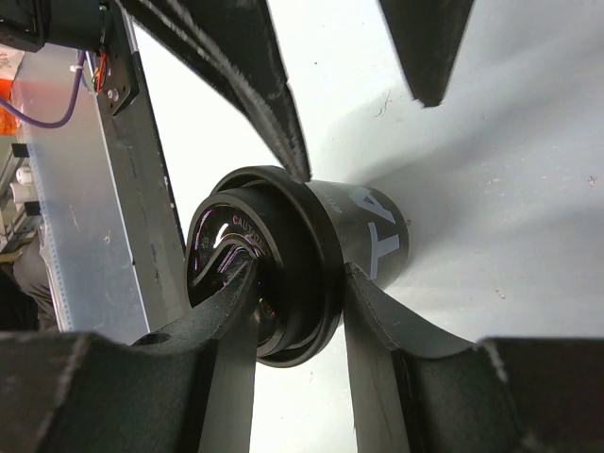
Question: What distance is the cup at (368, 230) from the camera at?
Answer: 0.172 m from the camera.

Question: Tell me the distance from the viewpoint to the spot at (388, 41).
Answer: That's 0.206 m.

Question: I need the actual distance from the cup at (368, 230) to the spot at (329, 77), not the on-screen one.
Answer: The distance is about 0.117 m.

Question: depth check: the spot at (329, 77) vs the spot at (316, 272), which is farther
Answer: The spot at (329, 77) is the more distant one.

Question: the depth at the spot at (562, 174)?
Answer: The depth is 0.160 m.

